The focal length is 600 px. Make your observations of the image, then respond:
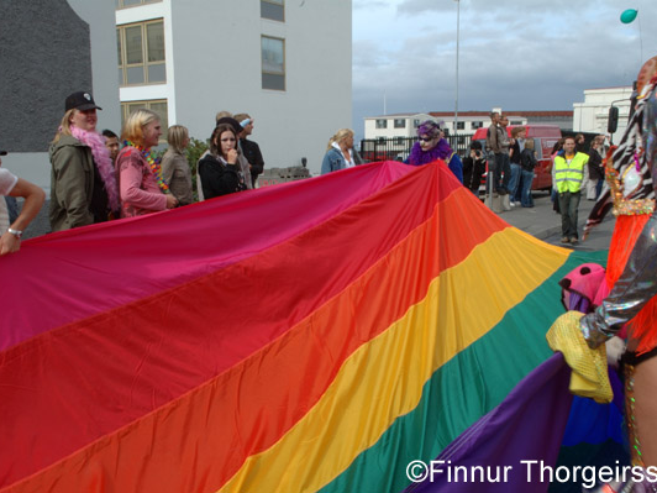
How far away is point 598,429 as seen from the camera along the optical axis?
10.6 ft

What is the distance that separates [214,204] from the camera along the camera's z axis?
3.62 meters

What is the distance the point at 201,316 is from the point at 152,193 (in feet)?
5.45

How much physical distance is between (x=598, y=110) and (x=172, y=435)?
2888 centimetres

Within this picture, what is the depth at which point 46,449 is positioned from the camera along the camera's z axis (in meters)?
2.57

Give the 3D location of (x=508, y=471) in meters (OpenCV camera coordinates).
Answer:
(0.59, 0.74, 1.97)

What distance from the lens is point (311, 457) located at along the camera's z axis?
2.71m

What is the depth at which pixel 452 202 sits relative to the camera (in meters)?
3.95

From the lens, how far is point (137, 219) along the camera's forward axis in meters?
3.31

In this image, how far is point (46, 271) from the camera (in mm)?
2920

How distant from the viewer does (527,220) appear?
1359 centimetres

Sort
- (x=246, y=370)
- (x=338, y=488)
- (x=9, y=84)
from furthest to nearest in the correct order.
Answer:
1. (x=9, y=84)
2. (x=246, y=370)
3. (x=338, y=488)

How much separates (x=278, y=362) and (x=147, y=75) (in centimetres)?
2451

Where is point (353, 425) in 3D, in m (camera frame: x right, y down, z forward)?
(0.12, 0.86, 2.88)

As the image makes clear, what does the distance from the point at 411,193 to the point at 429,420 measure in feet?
5.12

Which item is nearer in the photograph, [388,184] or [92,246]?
[92,246]

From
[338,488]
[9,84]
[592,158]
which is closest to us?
[338,488]

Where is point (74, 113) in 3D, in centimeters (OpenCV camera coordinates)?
(-185, -97, 439)

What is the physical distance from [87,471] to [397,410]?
1427 millimetres

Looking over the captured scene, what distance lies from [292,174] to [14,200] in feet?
44.1

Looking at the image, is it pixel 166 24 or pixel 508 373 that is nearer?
pixel 508 373

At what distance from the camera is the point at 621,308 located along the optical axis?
169 centimetres

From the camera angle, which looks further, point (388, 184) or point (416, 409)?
point (388, 184)
